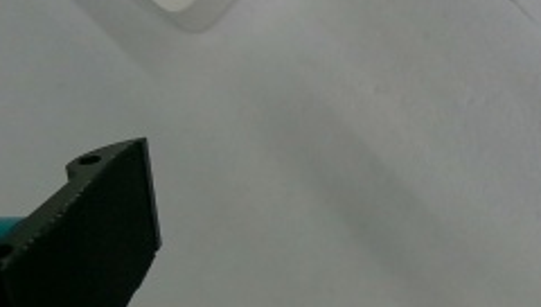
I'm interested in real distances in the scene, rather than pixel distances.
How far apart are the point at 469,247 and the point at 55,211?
0.171 metres

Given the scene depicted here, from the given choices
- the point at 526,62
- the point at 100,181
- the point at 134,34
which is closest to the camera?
the point at 100,181

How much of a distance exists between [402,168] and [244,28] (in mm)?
90

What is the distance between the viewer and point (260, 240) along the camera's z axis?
0.689 feet

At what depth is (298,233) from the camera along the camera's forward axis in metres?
0.208

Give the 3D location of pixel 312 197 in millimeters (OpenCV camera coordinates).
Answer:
(18, 18, 207)

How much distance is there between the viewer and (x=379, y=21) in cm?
20.3

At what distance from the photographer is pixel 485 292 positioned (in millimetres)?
198

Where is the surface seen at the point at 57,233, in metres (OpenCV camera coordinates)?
(-0.029, 0.011, 0.072)

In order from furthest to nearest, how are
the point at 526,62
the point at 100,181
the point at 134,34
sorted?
the point at 134,34, the point at 526,62, the point at 100,181

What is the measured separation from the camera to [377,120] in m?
0.203

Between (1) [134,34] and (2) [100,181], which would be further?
(1) [134,34]

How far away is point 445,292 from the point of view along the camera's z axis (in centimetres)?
20.0

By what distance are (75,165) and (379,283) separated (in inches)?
5.82

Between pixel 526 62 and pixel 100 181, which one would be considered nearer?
pixel 100 181

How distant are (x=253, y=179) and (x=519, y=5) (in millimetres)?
136

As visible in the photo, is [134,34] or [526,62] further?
[134,34]

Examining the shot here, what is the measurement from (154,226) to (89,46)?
137 millimetres

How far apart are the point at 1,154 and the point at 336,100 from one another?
5.73 inches

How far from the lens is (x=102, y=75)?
0.219 metres

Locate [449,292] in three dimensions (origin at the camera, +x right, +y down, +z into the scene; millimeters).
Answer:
(75, 58, 200)

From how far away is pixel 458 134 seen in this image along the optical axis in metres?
0.199

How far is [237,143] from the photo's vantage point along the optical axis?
0.211 metres
